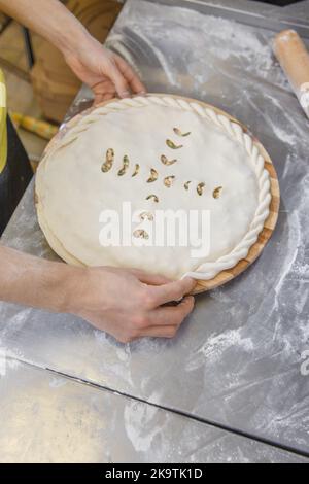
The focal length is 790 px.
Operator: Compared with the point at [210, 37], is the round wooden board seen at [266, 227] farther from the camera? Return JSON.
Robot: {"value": false}
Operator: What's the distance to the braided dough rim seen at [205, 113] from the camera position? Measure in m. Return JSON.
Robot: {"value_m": 1.250}
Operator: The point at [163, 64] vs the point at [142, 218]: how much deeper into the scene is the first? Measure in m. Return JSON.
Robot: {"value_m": 0.205}
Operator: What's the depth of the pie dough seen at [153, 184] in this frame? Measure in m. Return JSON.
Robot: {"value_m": 1.181}
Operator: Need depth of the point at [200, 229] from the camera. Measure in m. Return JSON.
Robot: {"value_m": 1.146}
